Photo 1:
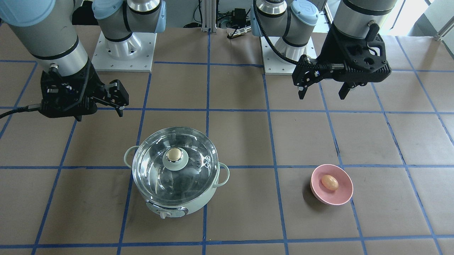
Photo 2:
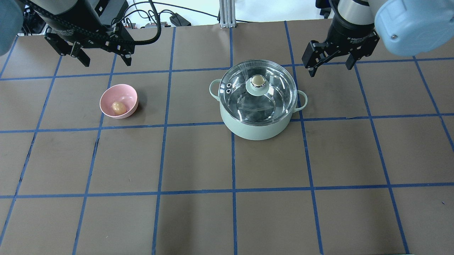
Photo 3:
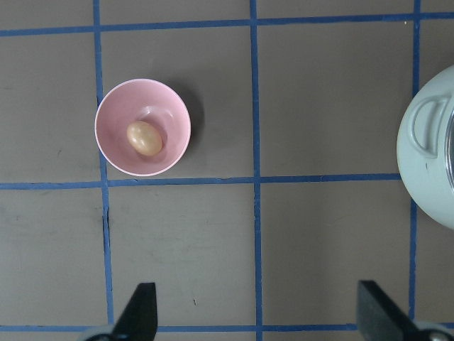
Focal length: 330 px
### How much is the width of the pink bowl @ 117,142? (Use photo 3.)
Roughly 134 mm

